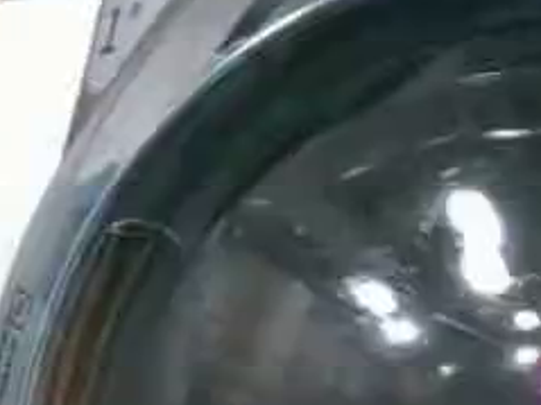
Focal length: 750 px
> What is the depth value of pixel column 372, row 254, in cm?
37.8 centimeters
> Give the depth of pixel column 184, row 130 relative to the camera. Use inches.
15.6 inches
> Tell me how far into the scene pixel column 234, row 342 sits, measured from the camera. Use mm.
419 millimeters
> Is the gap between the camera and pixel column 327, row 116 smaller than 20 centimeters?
No
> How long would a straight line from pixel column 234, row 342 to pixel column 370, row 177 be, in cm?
12.0 centimeters
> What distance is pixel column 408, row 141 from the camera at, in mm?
366 millimeters
